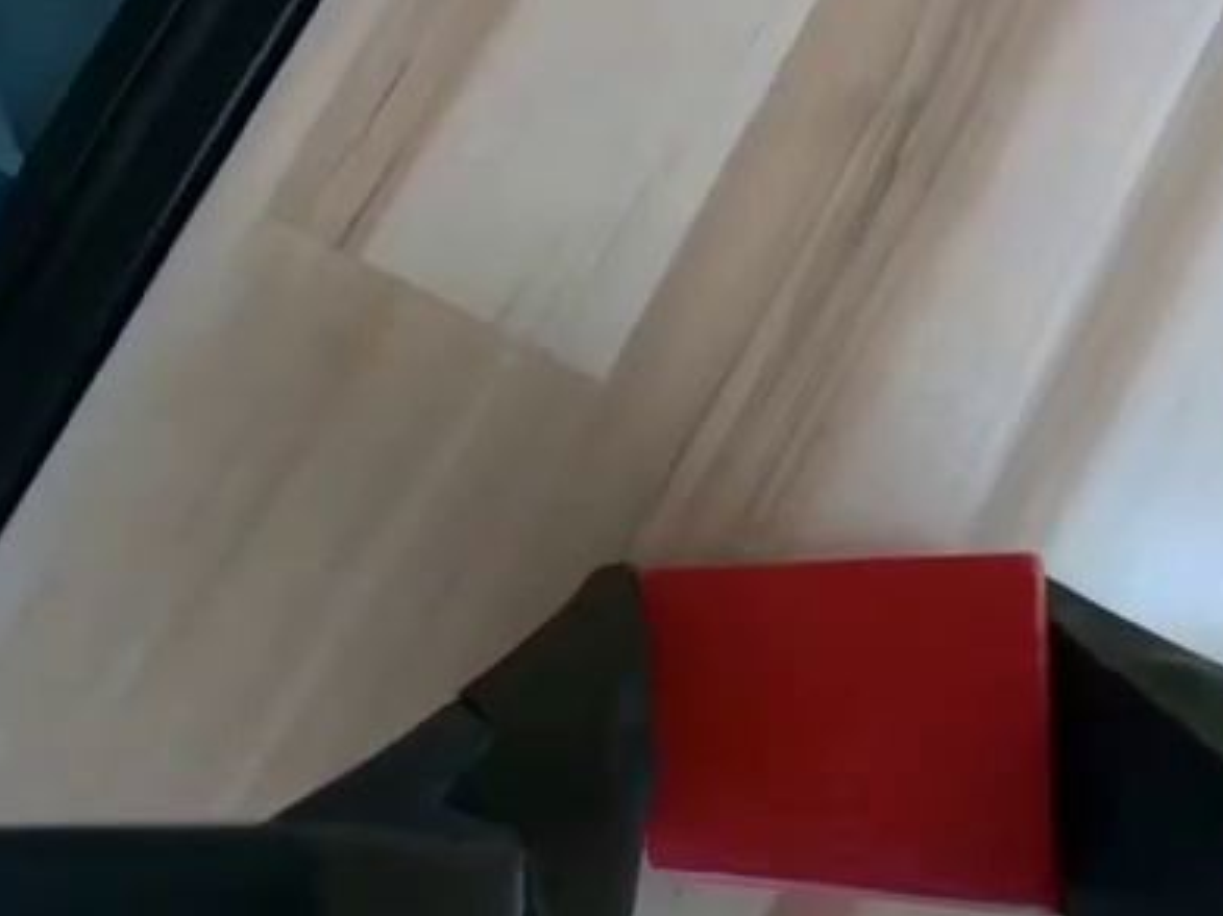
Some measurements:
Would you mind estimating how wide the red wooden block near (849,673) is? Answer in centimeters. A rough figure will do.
Around 3 cm across.
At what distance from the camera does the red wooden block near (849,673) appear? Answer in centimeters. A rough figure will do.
9 cm.
